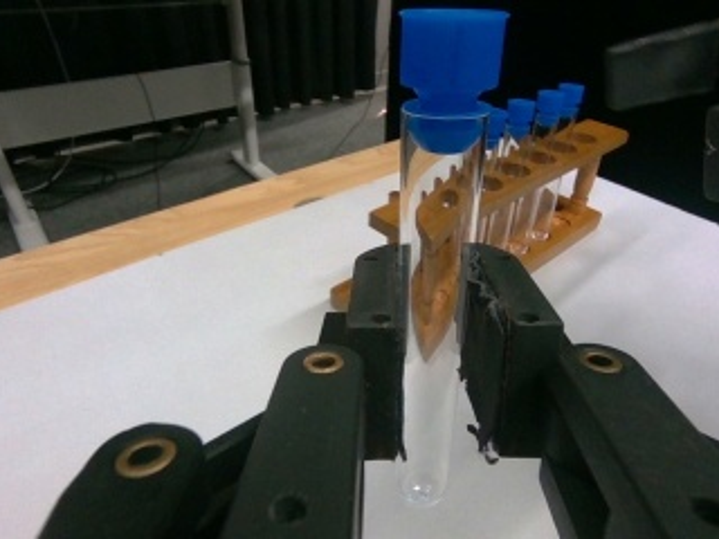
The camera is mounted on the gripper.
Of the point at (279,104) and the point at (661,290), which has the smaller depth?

The point at (661,290).

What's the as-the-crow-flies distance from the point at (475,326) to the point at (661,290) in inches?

Approximately 12.7 inches.

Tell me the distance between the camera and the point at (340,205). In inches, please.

Approximately 16.9 inches.

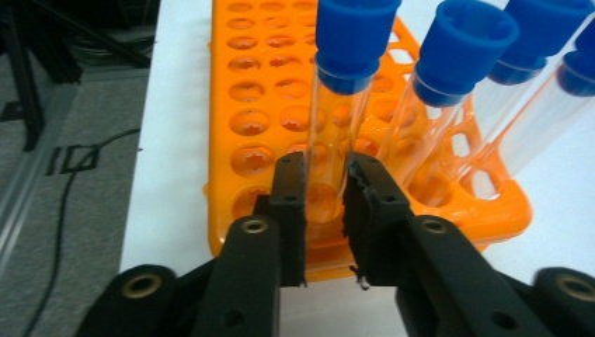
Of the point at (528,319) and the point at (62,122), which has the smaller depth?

The point at (528,319).

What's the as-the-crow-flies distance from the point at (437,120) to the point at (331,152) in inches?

Approximately 1.0 inches.

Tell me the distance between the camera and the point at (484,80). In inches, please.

Approximately 3.3 inches.

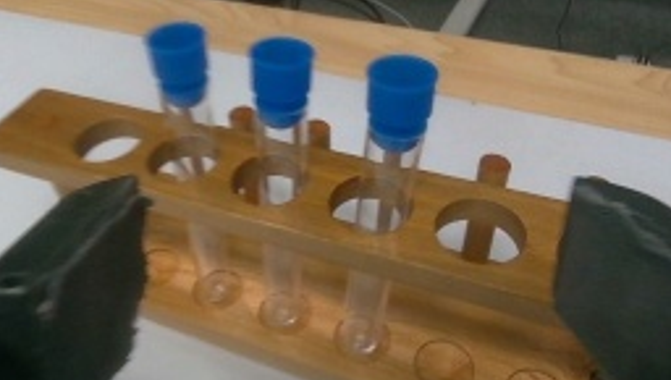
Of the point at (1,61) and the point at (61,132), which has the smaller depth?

The point at (61,132).

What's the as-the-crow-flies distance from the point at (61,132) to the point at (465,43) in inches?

Approximately 11.6 inches.

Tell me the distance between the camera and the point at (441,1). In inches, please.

Approximately 66.1 inches.

